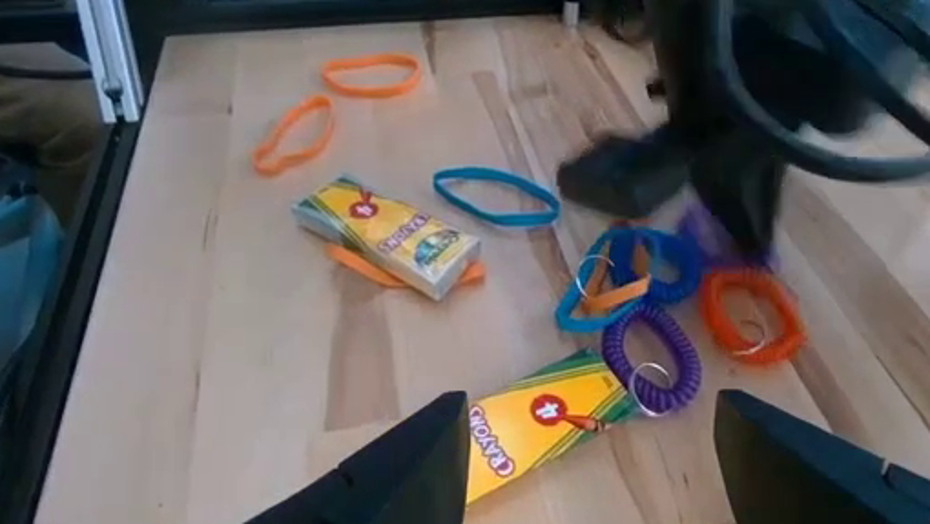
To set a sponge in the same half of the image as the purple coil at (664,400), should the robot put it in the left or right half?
Right
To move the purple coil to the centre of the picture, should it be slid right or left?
Left
